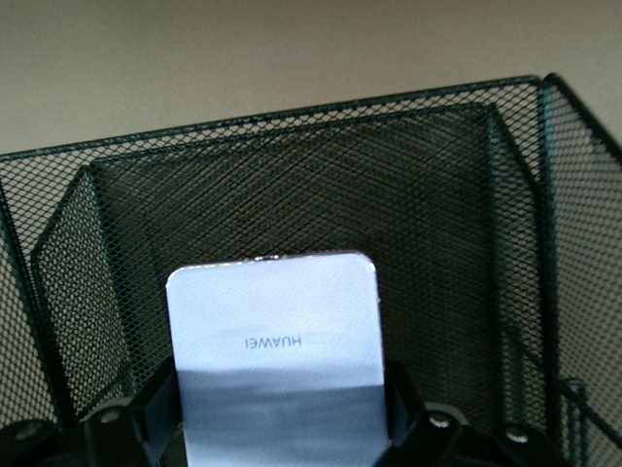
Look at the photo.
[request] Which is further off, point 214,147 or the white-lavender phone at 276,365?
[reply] Point 214,147.
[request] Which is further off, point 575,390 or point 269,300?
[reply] Point 575,390.
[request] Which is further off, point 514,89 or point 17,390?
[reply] Point 17,390.
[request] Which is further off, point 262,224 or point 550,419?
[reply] Point 262,224.
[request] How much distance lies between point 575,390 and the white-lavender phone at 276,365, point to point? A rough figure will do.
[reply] 0.12 m.
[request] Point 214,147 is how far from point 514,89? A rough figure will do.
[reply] 0.16 m.
